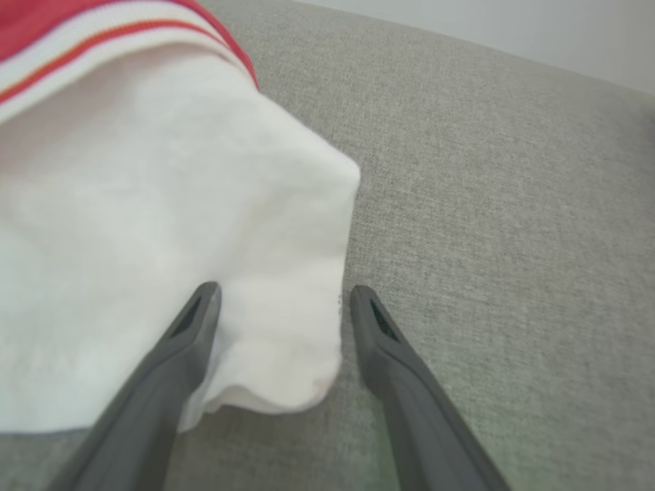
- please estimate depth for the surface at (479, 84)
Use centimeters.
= 20.0
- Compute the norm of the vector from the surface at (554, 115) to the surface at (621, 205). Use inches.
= 2.4
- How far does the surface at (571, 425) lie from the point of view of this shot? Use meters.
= 0.100
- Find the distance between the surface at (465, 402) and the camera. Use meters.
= 0.099
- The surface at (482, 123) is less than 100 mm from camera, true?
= No.
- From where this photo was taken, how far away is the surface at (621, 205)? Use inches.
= 6.2
